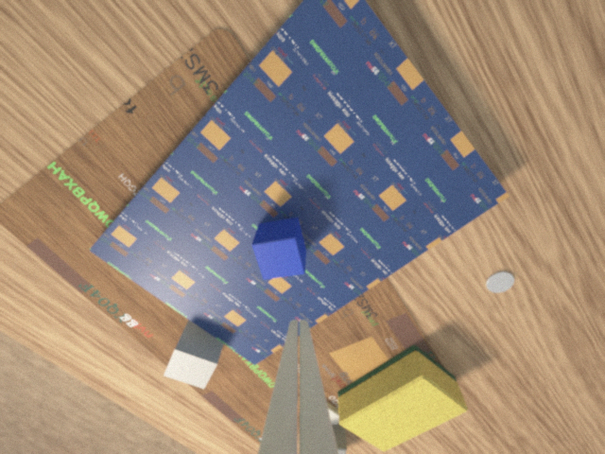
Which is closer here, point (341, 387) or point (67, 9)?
point (67, 9)

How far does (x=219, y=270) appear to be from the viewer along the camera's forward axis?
261 millimetres

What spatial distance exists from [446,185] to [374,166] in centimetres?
4.9

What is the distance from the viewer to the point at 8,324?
0.33 meters

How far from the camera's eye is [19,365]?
1637 mm

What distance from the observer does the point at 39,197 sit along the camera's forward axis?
25.4 centimetres

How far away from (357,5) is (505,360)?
1.061 feet

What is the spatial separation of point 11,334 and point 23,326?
0.063 ft

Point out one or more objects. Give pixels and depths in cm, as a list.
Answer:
- block (194,357): 27.8 cm
- cube (280,249): 21.5 cm
- coin (499,281): 27.2 cm
- sponge (400,399): 29.6 cm
- book (309,160): 21.5 cm

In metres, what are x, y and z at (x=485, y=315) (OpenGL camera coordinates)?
(0.158, -0.076, -0.292)

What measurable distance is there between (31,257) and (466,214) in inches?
13.56

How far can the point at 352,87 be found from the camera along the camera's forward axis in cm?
19.3

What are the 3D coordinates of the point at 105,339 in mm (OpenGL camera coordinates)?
(-191, -109, -328)

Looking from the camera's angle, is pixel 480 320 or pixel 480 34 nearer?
pixel 480 34

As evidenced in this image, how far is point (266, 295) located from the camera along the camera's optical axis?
271mm

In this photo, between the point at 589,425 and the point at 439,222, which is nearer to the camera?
the point at 439,222

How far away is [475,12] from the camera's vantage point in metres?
0.19

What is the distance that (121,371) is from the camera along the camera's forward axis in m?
0.35
